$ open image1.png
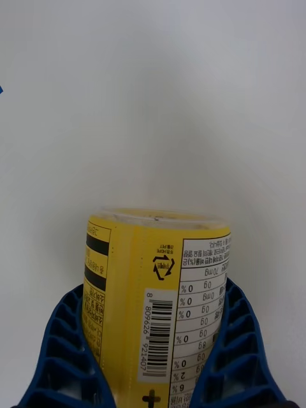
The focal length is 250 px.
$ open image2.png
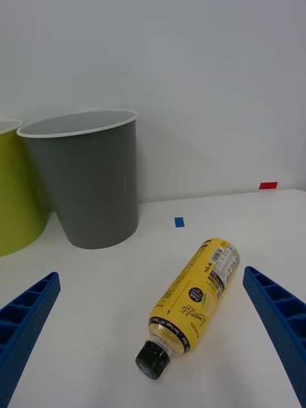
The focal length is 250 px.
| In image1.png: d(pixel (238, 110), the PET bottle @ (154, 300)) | 0.112 m |
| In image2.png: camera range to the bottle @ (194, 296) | 0.298 m |
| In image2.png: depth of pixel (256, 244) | 0.462 m |
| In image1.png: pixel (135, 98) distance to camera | 0.153 m |
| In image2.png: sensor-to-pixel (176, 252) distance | 0.462 m |
